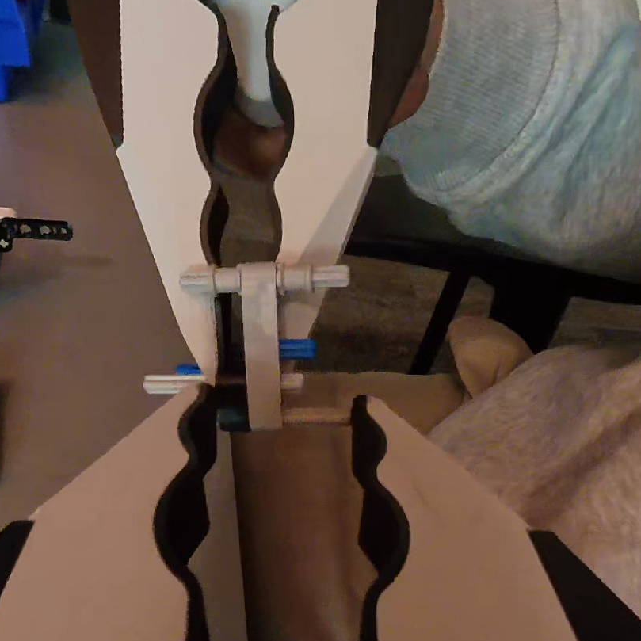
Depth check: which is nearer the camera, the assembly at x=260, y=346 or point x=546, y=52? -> It's the assembly at x=260, y=346.
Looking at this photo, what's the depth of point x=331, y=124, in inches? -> It's about 6.6 in away.
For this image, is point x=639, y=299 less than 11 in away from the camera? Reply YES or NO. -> NO.
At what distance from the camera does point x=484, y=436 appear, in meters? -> Its depth is about 0.269 m.
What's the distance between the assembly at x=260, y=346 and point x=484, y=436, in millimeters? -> Estimated: 153 mm.
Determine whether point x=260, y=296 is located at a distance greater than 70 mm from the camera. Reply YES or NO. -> YES.
